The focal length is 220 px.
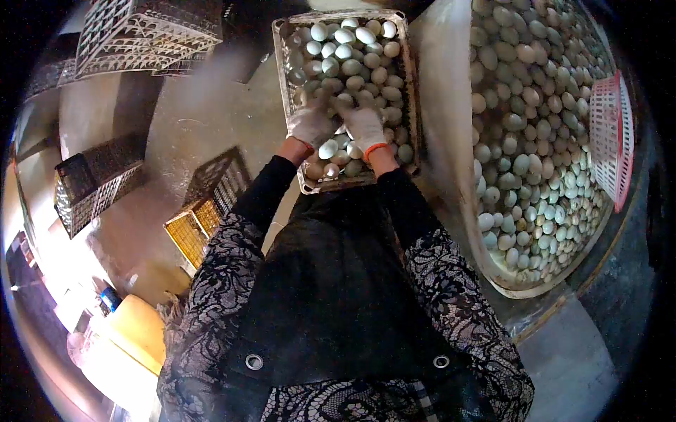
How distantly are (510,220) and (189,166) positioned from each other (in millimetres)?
1565

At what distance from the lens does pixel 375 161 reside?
0.372 meters

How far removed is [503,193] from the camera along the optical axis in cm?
37.3

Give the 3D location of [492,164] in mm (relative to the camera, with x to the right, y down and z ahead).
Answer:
(323, -107, 344)

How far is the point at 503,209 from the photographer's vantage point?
0.392 meters

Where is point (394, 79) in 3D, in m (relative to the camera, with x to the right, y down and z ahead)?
(0.150, -0.340, 0.440)

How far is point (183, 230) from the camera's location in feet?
3.869

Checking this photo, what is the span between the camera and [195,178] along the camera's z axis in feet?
3.825

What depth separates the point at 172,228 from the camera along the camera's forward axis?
111.1 cm

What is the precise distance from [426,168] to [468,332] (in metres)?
0.411

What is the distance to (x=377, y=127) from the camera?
1.208 ft

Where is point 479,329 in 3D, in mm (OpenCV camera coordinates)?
(156, 120, 167)

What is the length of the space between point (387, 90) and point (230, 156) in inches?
38.72

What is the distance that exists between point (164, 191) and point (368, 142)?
1511mm

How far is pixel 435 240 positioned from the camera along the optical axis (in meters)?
0.303

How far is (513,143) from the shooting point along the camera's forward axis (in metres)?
0.330
